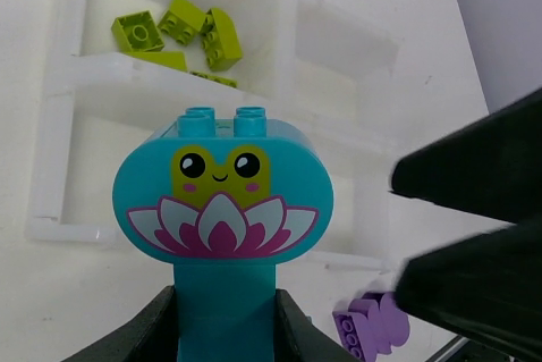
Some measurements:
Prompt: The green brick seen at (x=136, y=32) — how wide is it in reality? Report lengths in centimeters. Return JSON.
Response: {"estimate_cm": 3.8}

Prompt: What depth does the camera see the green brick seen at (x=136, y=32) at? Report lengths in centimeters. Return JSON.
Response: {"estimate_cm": 37.7}

